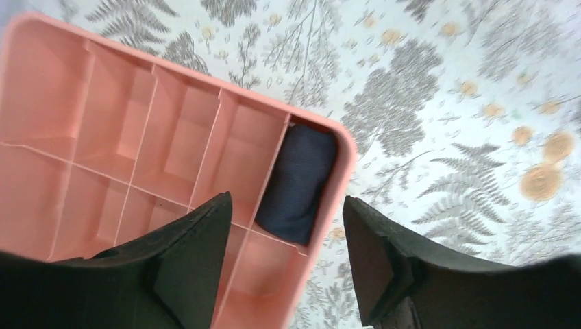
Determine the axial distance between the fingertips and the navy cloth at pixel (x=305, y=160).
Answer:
93 millimetres
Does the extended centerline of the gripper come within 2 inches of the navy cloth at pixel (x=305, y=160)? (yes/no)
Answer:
No
